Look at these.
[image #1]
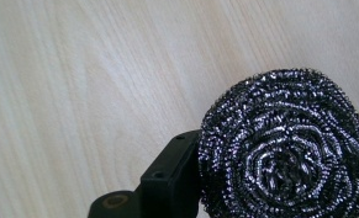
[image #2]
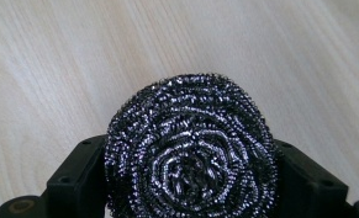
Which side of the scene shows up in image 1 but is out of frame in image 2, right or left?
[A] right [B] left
[B] left
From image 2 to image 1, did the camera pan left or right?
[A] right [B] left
[B] left
